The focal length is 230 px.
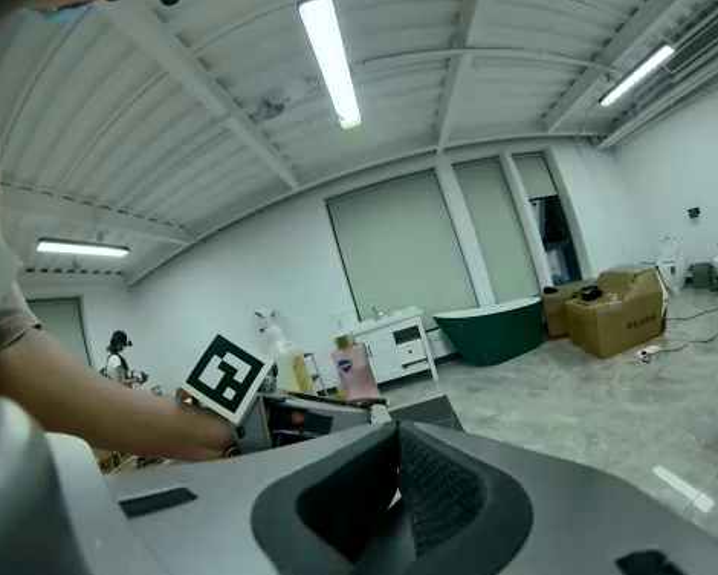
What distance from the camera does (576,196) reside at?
244.7 centimetres

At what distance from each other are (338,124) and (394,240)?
154.5 centimetres

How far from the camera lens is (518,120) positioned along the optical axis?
243.3cm

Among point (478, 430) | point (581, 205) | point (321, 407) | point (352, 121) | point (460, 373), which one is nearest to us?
point (321, 407)

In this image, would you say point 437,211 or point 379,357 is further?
point 437,211

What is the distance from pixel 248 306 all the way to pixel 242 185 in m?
1.607

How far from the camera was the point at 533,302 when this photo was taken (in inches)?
79.70

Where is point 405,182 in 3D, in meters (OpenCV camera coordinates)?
(0.610, -1.471, 3.069)

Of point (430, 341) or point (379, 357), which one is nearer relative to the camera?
point (379, 357)

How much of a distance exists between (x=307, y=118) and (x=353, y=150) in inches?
32.86

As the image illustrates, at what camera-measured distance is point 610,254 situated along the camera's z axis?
224.9 centimetres

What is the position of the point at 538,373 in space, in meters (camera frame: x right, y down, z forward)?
(1.523, 0.725, 1.521)

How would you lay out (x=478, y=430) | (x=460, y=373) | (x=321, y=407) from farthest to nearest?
(x=460, y=373) → (x=478, y=430) → (x=321, y=407)

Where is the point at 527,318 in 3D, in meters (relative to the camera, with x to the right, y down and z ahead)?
(1.732, 0.296, 1.975)

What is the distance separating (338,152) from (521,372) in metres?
3.218

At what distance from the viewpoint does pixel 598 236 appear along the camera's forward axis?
232.5 centimetres

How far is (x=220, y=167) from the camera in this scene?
92.05 inches

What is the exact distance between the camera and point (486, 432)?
3.767 ft

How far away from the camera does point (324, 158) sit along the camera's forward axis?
2.821 m

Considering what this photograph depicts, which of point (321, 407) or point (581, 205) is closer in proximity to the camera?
point (321, 407)

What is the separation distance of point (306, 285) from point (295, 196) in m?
1.268

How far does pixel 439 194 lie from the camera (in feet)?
9.782

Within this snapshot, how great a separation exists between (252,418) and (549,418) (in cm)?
163.4
